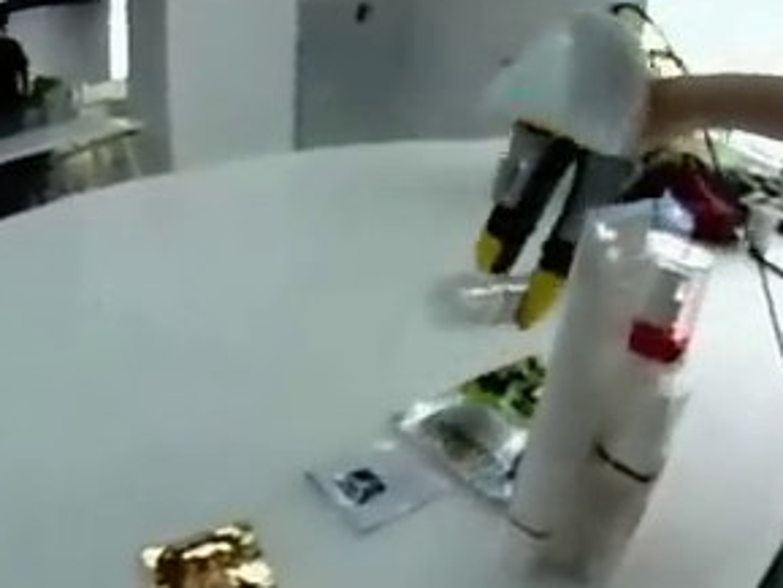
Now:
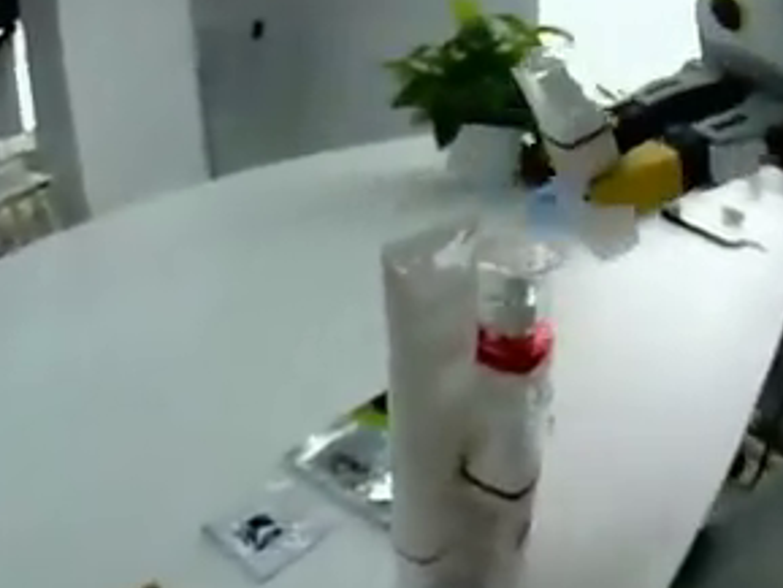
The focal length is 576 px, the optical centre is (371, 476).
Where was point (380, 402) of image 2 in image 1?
[486, 380]
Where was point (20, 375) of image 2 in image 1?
[107, 302]
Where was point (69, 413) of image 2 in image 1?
[159, 344]
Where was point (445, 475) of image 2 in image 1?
[580, 451]
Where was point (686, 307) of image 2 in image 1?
[770, 344]
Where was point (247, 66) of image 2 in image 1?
[348, 46]
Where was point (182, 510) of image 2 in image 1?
[273, 459]
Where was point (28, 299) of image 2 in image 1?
[117, 233]
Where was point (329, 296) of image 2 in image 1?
[431, 275]
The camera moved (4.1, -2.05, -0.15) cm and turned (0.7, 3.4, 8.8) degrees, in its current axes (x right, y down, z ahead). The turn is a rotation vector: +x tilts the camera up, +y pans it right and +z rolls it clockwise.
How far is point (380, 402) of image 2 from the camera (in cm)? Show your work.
Same point in image 1: (486, 380)
Lens distortion: small
Corrected for the turn = (486, 380) rotated by (-0.7, -3.4, -8.8) degrees = (436, 374)
Shift in x = 436 - 380 = 56 px
Pixels from centre = 436 - 371 = 65 px
Depth = (focal length * move right - pixels from centre * move ahead) / shift = (576 * 4.1 - 65 * (-0.15)) / 56 = (2361.6 - (-9.75)) / 56 = 2371.35 / 56 = 42.3 cm
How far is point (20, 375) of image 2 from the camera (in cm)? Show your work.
Same point in image 1: (107, 302)
Lens distortion: too large to triangulate
Estimated depth: about 50.6 cm
